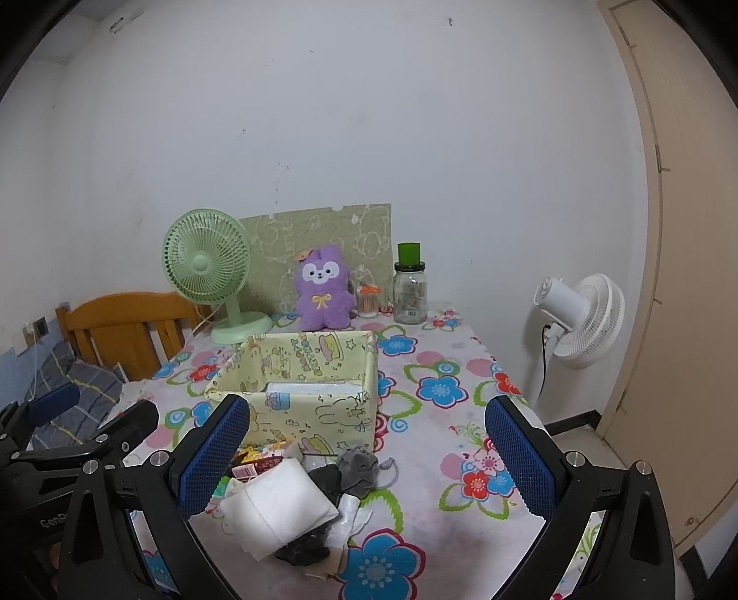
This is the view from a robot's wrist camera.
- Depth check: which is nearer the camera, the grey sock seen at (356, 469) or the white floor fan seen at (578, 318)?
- The grey sock
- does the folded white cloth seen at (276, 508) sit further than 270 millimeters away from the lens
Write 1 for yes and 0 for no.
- 0
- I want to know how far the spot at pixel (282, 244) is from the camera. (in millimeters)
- 734 millimeters
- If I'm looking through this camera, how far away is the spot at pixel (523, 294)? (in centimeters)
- 79.6 centimeters
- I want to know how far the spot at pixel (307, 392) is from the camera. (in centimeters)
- 42.3 centimeters
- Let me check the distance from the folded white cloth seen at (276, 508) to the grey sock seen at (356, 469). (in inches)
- 3.5 inches
